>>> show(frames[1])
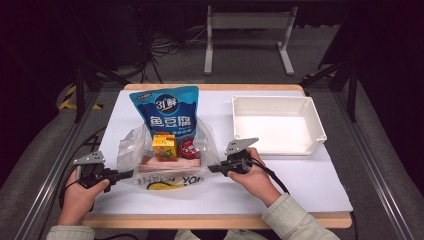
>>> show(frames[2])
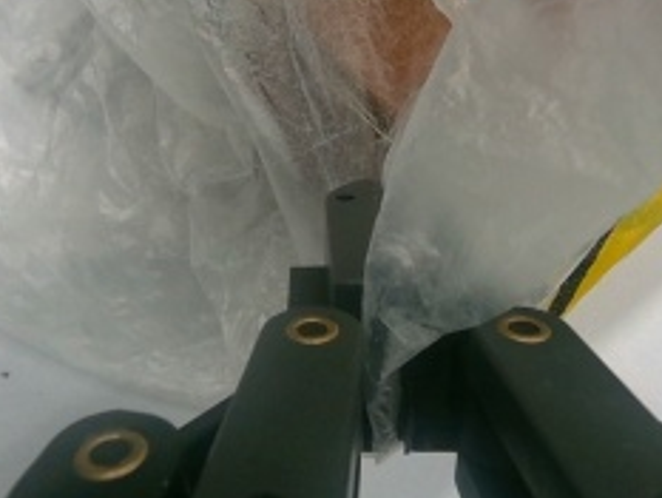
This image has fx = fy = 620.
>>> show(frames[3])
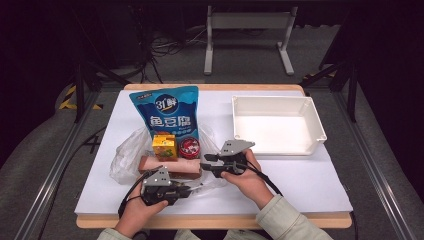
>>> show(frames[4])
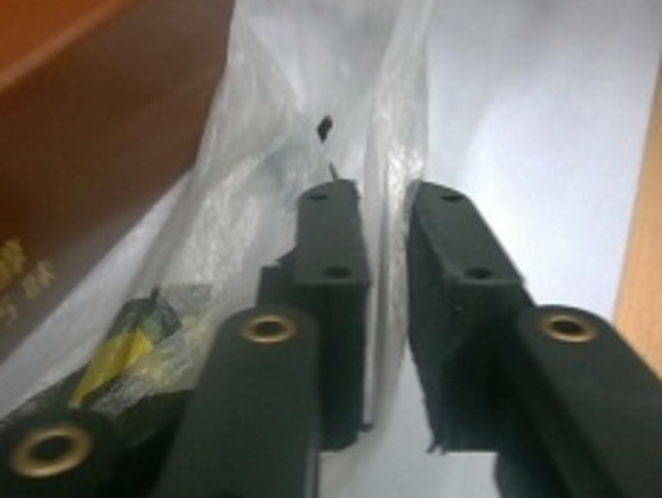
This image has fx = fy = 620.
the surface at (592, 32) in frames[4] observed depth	21.4 cm.
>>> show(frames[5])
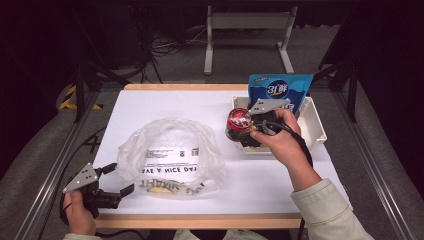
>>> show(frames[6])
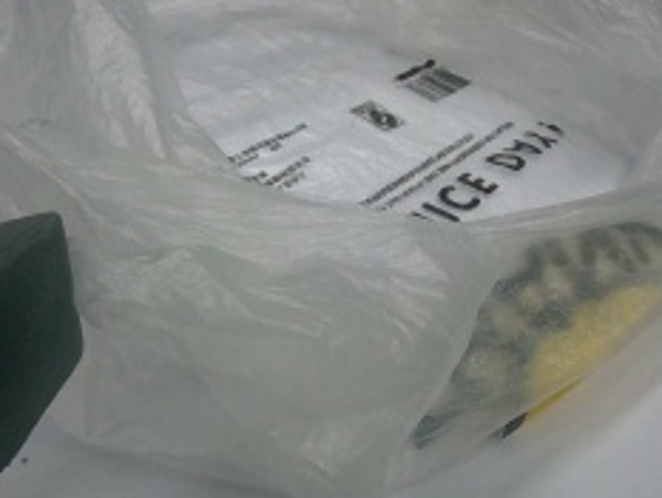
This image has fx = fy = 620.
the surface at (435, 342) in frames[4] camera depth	8.5 cm.
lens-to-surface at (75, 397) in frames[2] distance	12.5 cm.
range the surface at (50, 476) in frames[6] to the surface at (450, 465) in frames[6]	9.8 cm.
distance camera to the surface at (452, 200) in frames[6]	23.7 cm.
